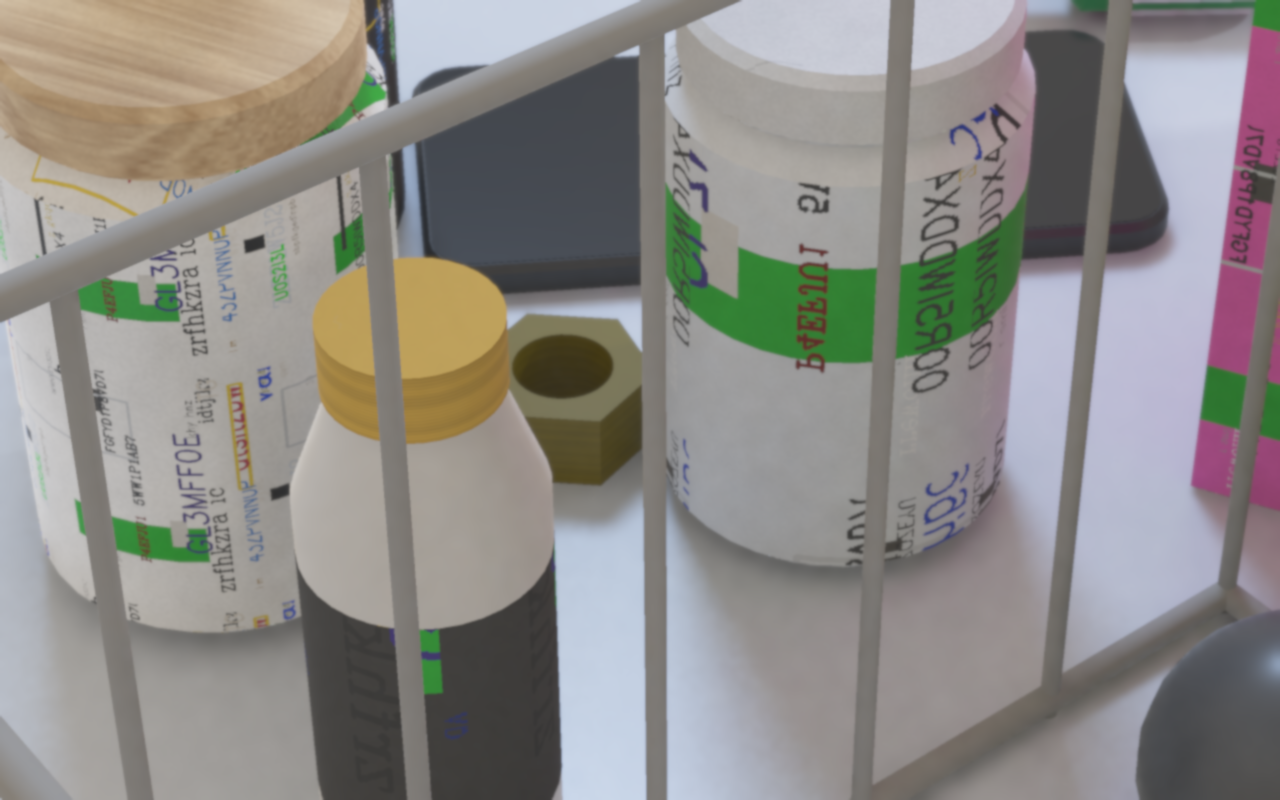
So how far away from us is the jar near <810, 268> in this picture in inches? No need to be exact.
23
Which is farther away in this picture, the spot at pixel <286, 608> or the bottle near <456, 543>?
spot at pixel <286, 608>
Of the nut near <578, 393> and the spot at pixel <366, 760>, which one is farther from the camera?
nut near <578, 393>
